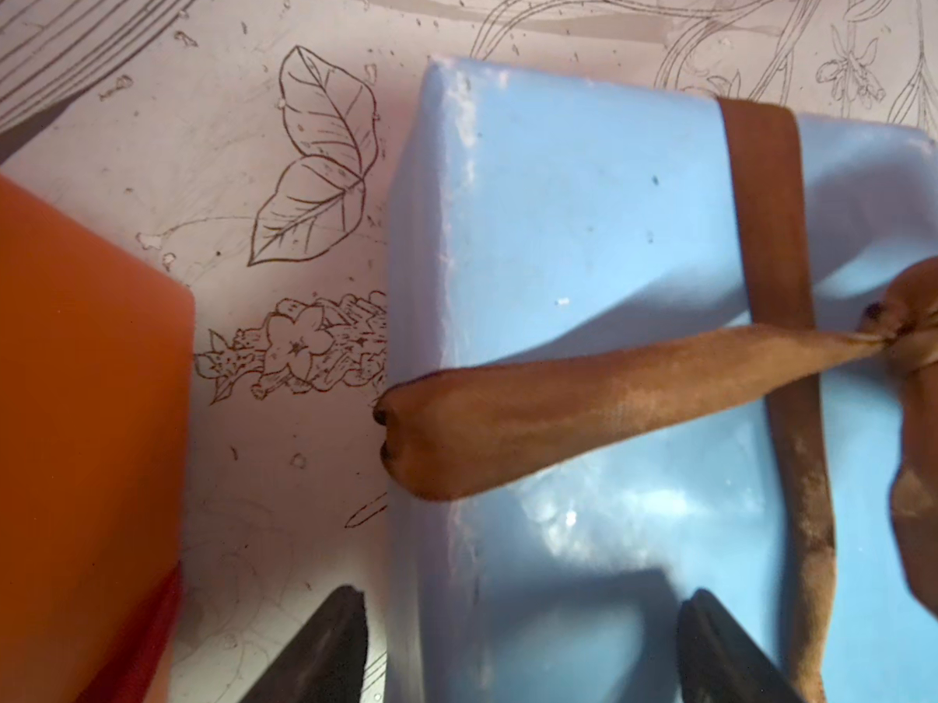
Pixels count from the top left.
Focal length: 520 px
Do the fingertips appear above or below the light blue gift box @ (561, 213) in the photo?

Below.

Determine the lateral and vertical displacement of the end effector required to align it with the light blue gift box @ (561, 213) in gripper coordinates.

0.3 inches right; 2.4 inches up.

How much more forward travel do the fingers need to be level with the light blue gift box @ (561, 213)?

Around 1.3 inches.

